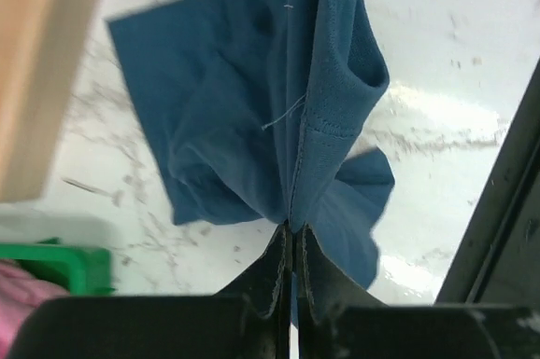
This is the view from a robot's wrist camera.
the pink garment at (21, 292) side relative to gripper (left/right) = left
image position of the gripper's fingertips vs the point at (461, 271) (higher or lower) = higher
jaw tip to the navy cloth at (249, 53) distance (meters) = 0.221
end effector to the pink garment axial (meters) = 0.051
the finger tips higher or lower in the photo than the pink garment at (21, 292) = higher
